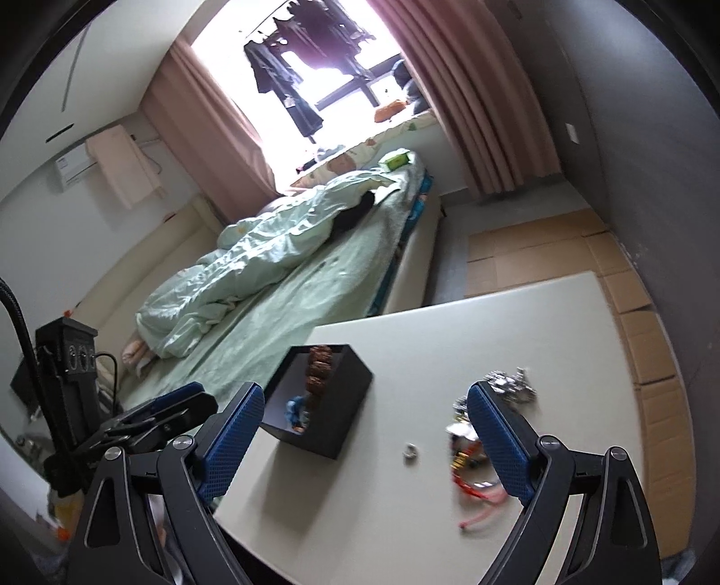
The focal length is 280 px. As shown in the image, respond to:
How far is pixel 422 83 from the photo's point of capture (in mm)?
1079

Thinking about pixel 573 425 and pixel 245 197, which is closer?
pixel 573 425

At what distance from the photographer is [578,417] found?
0.514ft

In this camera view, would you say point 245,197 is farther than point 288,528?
Yes

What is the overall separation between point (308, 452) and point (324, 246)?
0.657 metres

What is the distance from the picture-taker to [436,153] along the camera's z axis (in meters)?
1.453

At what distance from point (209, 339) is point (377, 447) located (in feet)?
2.546

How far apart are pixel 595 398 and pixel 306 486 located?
285 millimetres

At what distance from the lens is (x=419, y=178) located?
124.8 cm

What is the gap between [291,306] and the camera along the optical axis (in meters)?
0.627

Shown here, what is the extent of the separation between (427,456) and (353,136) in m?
2.432

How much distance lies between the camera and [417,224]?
107.8 centimetres

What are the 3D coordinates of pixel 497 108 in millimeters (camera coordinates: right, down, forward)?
(700, -1056, 1046)

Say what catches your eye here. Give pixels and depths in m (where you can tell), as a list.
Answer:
- black box (342, 405): 0.277 m
- green sheet (288, 311): 0.611 m
- white table (495, 324): 0.279 m
- small silver ring (410, 451)
- brown beaded bracelet (318, 369)
- blue trinket (297, 412): 0.307 m

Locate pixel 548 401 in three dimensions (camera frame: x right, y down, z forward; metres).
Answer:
(0.153, 0.076, 0.184)

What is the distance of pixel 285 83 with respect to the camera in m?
1.632

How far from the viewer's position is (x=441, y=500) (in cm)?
17.5

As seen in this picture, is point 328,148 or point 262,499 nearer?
point 262,499
